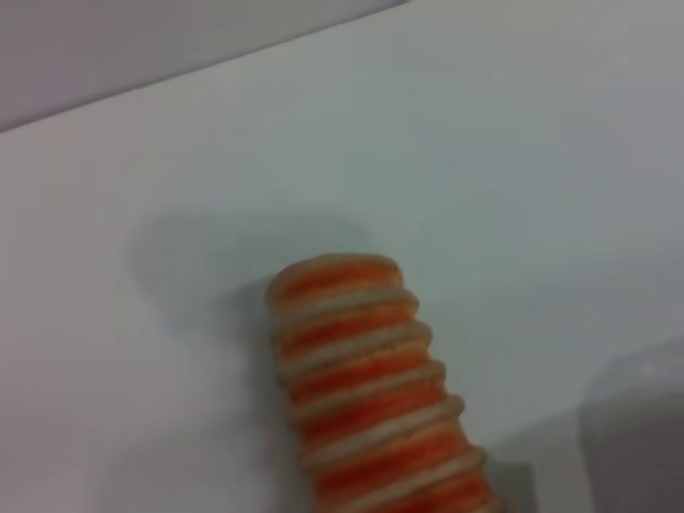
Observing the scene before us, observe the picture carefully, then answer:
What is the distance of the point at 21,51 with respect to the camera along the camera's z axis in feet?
0.843

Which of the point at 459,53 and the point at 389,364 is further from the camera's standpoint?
the point at 459,53

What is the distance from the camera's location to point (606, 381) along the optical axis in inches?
10.68

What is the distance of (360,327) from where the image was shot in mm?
238

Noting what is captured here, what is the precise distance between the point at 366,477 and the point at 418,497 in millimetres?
18

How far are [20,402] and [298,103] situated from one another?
0.176 m

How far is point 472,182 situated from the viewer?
0.301 meters

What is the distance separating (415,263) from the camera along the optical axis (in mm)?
285

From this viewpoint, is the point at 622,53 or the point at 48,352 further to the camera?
the point at 622,53

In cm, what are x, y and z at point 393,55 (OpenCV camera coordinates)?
(2.9, -10.1, 32.4)

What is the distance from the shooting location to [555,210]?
29.8 cm

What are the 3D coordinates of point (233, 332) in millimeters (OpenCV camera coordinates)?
(-42, 31, 270)

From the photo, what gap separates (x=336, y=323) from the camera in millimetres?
238

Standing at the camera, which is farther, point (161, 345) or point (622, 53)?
point (622, 53)

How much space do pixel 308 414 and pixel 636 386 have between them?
0.140m

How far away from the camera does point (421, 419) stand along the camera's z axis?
0.736 ft

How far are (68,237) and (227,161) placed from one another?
76 mm

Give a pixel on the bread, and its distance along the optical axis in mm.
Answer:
[374, 397], 227 mm
